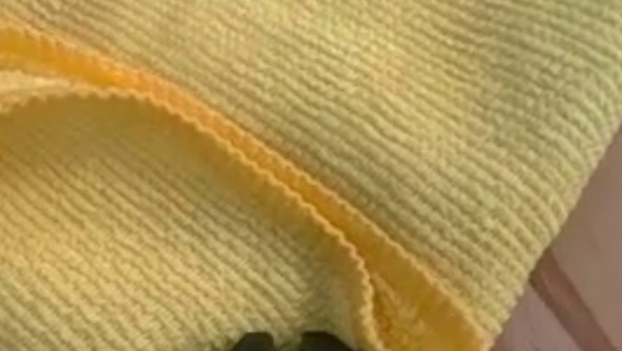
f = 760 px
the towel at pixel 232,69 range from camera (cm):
11.6
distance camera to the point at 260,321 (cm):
10.6
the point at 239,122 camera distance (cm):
11.4
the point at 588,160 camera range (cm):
11.4
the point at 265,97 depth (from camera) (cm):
11.4
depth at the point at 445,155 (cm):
11.0
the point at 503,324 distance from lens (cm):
10.9
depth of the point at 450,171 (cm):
10.9
